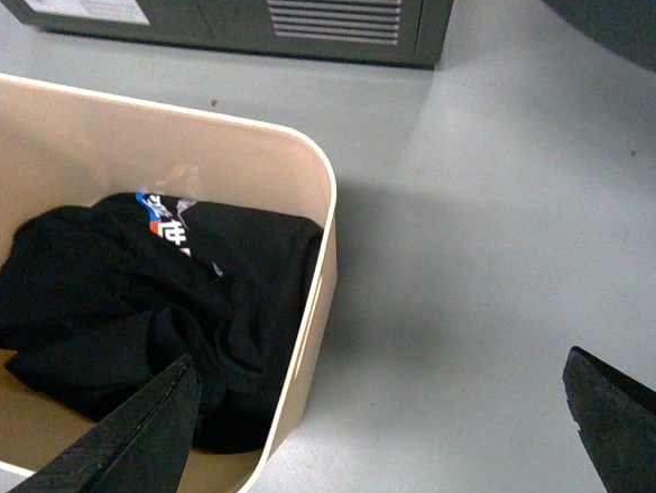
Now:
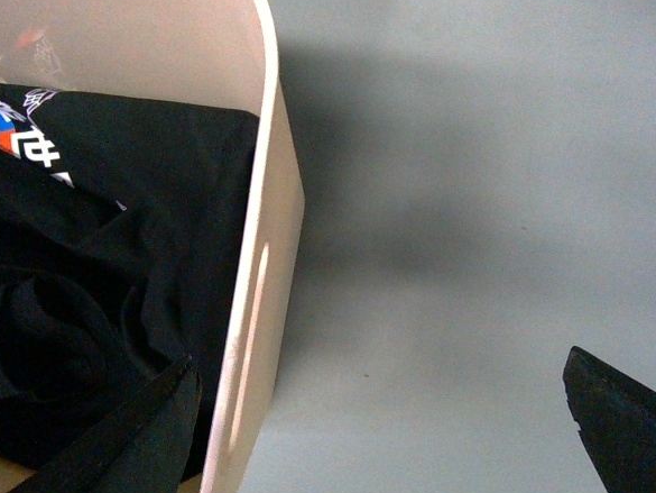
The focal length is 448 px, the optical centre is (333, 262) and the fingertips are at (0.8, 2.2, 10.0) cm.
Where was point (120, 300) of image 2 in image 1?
[214, 328]
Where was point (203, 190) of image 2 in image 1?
[277, 263]
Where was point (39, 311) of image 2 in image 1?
[170, 327]
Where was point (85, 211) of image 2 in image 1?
[199, 273]
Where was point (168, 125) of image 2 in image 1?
[261, 223]
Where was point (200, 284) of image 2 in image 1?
[272, 318]
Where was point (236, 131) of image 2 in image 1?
[300, 229]
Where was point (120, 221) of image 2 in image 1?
[220, 280]
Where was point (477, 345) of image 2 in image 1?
[453, 388]
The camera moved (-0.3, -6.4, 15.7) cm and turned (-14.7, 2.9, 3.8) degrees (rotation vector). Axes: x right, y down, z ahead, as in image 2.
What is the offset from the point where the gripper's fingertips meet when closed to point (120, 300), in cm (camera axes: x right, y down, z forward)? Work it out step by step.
Match in image 1: (214, 328)
Lens distortion: small
Without the rotation = (214, 328) rotated by (14.7, -2.9, -3.8) degrees = (191, 221)
Shift in y = 221 - 300 = -79 px
Pixels from centre = 221 - 262 = -41 px
Depth = (focal length × move down - pixels from centre × move ahead) / shift = (448 × (-6.4) - (-41) × 15.7) / (-79) = (-2867.2 - (-643.7)) / (-79) = -2223.5 / (-79) = 28.1 cm
Right of the camera = (x - centre x) × depth / focal length = (120 - 333) × 28.1 / 448 = -13.4 cm
Down from the camera = (y - centre y) × depth / focal length = (300 - 262) × 28.1 / 448 = 2.4 cm
Offset = (right, down, depth) - fingertips = (-13.4, 2.4, 28.1) - (0.8, 2.2, 10.0) = (-14.2, 0.2, 18.1) cm
Would the fingertips close on that exact spot? no
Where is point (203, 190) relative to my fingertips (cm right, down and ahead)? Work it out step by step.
Match in image 1: (277, 263)
Lens distortion: small
Without the rotation = (277, 263) rotated by (14.7, -2.9, -3.8) degrees = (248, 150)
Shift in x = 248 - 203 = 45 px
Pixels from centre = 248 - 333 = -85 px
Depth = (focal length × move right - pixels from centre × move ahead) / shift = (448 × (-0.3) - (-85) × 15.7) / 45 = (-134.4 - (-1334.5)) / 45 = 1200.1 / 45 = 26.7 cm
Right of the camera = (x - centre x) × depth / focal length = (203 - 333) × 26.7 / 448 = -7.7 cm
Down from the camera = (y - centre y) × depth / focal length = (190 - 262) × 26.7 / 448 = -4.3 cm
Offset = (right, down, depth) - fingertips = (-7.7, -4.3, 26.7) - (0.8, 2.2, 10.0) = (-8.5, -6.5, 16.7) cm
Would the fingertips close on that exact spot? no
